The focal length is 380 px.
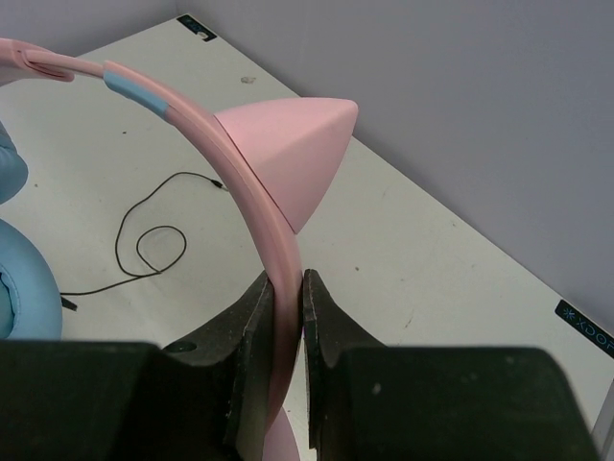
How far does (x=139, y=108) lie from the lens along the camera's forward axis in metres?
0.713

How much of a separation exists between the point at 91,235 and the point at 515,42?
638 millimetres

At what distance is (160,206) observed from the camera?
60.8cm

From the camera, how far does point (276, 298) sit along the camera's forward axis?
123 mm

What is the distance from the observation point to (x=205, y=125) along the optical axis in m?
0.118

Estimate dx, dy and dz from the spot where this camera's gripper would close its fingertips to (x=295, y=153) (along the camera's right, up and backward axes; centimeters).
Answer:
(0.3, 4.4, 2.4)

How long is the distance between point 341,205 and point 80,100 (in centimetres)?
53.2

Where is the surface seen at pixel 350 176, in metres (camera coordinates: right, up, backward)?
(0.079, 0.110, -0.688)

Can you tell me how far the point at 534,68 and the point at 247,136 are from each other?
0.480m

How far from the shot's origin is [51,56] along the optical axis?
12.5 cm

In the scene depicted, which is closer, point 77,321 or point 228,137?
point 228,137

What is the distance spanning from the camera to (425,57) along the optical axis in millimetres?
545

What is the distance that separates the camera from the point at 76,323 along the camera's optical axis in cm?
49.9

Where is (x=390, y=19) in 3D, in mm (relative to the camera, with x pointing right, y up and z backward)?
(123, 318, -548)

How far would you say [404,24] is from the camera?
53.8cm

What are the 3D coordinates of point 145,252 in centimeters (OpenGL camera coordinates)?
(-24.4, -2.4, -56.4)

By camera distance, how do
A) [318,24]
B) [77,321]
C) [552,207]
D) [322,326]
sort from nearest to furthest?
[322,326]
[77,321]
[552,207]
[318,24]

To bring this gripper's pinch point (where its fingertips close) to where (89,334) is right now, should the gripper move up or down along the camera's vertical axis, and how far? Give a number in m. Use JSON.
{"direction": "down", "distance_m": 0.114}

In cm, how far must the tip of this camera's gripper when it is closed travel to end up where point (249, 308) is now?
4.8

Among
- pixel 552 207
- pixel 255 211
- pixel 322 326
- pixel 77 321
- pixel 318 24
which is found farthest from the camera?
pixel 318 24

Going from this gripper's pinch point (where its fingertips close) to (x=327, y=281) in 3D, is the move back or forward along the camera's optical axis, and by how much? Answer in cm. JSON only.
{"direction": "forward", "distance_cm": 42.7}

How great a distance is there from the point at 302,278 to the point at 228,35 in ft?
2.820

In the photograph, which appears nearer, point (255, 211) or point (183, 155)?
point (255, 211)

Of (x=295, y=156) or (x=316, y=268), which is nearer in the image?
(x=295, y=156)

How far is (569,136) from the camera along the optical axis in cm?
47.2

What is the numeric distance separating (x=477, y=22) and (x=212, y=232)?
0.468 m

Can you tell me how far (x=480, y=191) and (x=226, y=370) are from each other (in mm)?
639
